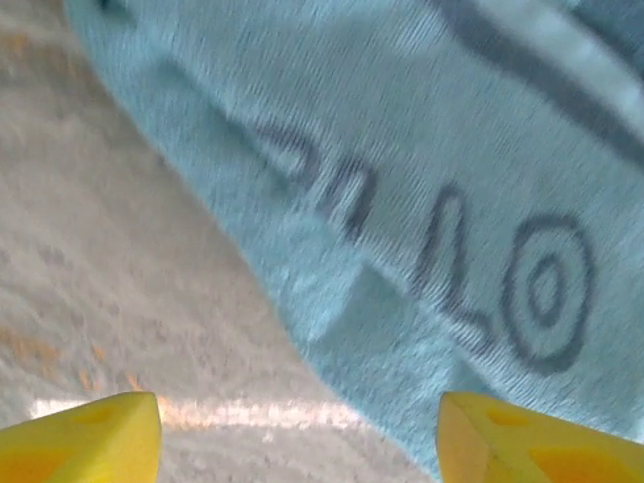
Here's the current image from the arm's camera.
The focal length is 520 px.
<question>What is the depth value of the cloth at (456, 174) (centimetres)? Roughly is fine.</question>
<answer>15</answer>
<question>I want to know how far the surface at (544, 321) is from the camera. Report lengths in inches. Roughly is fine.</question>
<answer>6</answer>
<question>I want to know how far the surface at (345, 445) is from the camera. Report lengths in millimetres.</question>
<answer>191</answer>
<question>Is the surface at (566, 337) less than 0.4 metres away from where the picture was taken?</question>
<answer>yes</answer>
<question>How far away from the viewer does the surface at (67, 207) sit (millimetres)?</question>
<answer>148</answer>
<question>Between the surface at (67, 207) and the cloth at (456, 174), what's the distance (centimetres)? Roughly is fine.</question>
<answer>11</answer>
